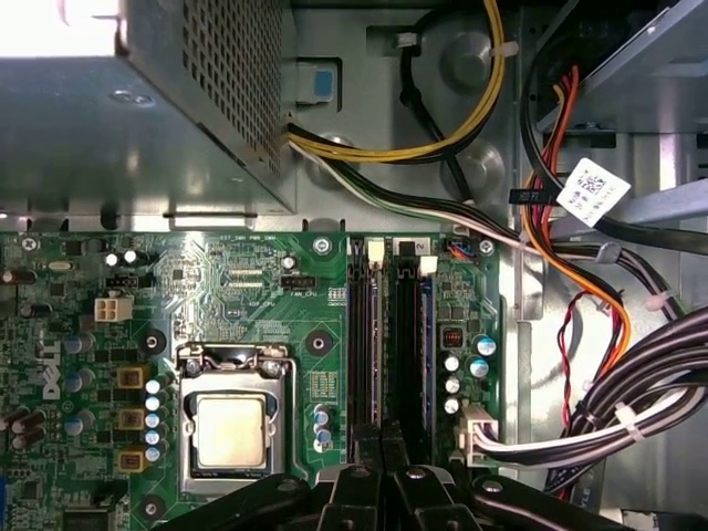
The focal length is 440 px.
Operator: Find the distance between point (158, 18) and the camera.
A: 4.0 centimetres
B: 6.4 centimetres
Robot: B
Operator: I'm wondering how far point (158, 18) is from point (547, 168).
A: 5.4 centimetres
B: 2.7 centimetres
C: 10.9 centimetres
Robot: C
Operator: Estimate the real-world distance between point (613, 269) and point (635, 354).
A: 16.3 centimetres
B: 33.5 centimetres
C: 7.9 centimetres
Robot: C
Operator: depth from camera for point (299, 438)
A: 9.0 centimetres
B: 19.3 centimetres
Robot: B
Operator: Not the pixel distance, the real one: how far is point (367, 457) from point (102, 337)?
A: 26.2 centimetres
B: 13.9 centimetres
Robot: B
Operator: What is the distance between the camera and point (102, 337)?
A: 87.1 centimetres
B: 9.3 centimetres
C: 19.6 centimetres
D: 41.3 centimetres
Robot: C
Operator: is point (613, 269) nearer to camera compared to point (547, 168)
A: Yes
B: No
Robot: B
Operator: Given 6 centimetres, is point (635, 354) nearer the camera than that?
A: Yes
B: No
Robot: B
